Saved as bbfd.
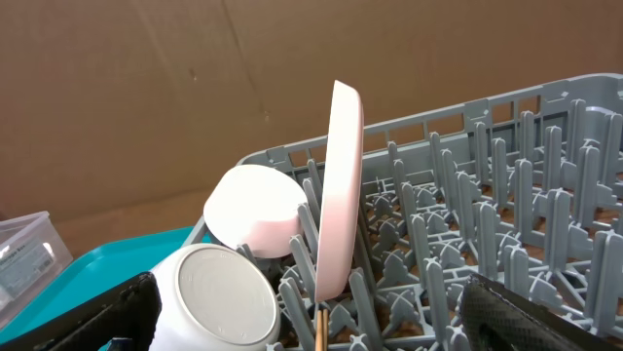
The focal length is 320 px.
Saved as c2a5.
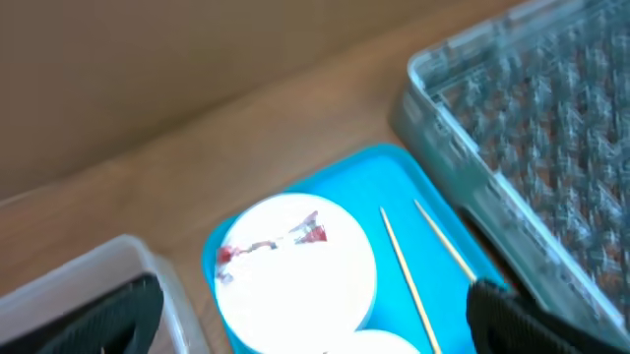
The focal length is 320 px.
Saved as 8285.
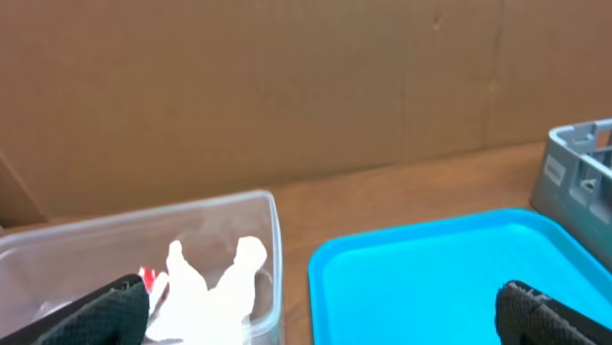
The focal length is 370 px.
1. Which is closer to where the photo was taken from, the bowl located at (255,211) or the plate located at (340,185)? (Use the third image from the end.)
The closer one is the plate.
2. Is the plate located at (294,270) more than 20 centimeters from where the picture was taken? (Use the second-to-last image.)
yes
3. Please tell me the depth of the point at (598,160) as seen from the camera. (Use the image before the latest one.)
Approximately 42.1 centimeters.
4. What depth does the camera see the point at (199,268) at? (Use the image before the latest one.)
I'd say 40.2 centimeters.
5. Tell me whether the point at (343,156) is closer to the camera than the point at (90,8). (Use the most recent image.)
no
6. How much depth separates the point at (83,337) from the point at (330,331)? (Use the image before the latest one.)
I'd say 28.7 centimeters.
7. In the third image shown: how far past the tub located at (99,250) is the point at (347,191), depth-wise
It's 14.5 centimeters farther away.
